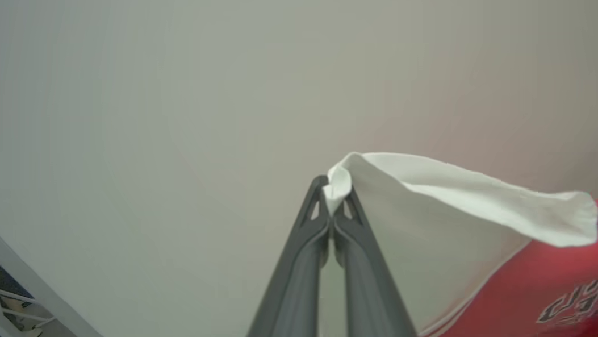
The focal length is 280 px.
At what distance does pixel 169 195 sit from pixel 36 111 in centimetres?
16.8

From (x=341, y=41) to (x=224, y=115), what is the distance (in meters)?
0.137

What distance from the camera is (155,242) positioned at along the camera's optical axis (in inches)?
12.65

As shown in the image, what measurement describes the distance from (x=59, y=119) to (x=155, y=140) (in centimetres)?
11.1

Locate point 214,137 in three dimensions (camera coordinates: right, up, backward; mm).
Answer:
(-85, 32, -289)

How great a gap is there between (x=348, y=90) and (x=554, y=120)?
29.5 centimetres

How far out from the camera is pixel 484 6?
0.283 metres

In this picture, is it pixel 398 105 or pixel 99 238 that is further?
pixel 99 238

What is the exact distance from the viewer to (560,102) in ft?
1.067

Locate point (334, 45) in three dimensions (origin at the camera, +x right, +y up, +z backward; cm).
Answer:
(3.5, 12.1, -26.7)

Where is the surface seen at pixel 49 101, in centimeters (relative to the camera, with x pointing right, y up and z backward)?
(-26.4, 7.1, -30.1)

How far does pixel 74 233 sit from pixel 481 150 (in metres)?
0.509

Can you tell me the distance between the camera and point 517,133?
1.109ft

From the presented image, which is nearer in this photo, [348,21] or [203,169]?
[348,21]

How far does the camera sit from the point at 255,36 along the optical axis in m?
0.267

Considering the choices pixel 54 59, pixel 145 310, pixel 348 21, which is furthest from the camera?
pixel 145 310

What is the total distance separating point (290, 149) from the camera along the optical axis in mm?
290

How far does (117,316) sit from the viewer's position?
375 millimetres

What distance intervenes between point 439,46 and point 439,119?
0.265ft

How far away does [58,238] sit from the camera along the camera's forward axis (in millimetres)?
345

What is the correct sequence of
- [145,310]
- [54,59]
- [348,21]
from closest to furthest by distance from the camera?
[348,21]
[54,59]
[145,310]

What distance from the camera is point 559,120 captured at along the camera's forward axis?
1.103 ft

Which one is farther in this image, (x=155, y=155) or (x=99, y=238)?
(x=99, y=238)
